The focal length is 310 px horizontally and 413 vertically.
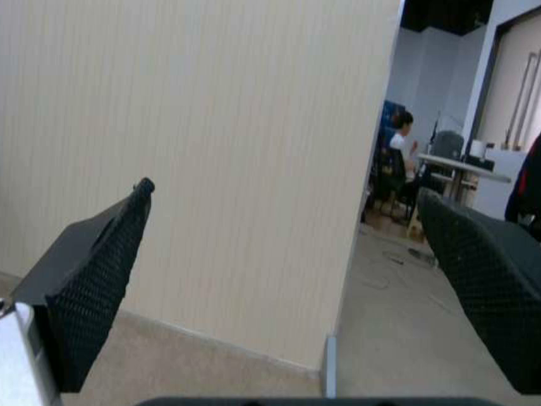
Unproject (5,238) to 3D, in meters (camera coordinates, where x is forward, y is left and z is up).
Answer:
(0.956, 0.848, -0.085)

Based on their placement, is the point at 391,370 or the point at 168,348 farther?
the point at 391,370

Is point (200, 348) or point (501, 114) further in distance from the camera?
point (501, 114)

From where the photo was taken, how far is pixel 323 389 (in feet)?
3.009

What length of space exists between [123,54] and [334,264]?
0.793m

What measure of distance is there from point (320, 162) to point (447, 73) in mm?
6415

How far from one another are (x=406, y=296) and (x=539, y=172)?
1628mm

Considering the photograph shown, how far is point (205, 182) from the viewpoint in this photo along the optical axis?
93.8 centimetres

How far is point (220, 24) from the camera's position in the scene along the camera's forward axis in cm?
89.5

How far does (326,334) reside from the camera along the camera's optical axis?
981 mm

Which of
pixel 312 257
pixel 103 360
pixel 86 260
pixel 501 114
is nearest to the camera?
pixel 86 260

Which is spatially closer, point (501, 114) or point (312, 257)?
point (312, 257)

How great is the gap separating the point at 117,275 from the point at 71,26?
3.453 ft

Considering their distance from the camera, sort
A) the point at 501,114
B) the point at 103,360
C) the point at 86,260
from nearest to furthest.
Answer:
the point at 86,260
the point at 103,360
the point at 501,114

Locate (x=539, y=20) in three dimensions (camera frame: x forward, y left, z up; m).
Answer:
(4.035, -3.440, 1.757)

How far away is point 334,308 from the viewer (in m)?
0.974

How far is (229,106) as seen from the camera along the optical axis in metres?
0.917

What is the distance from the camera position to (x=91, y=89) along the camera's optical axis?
2.988 feet

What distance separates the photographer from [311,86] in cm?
91.3

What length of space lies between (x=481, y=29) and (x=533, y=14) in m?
1.564

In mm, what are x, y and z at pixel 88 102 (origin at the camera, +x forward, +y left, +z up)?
(914, 549, 227)

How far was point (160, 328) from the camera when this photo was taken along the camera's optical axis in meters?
0.969

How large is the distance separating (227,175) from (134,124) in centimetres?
30.3
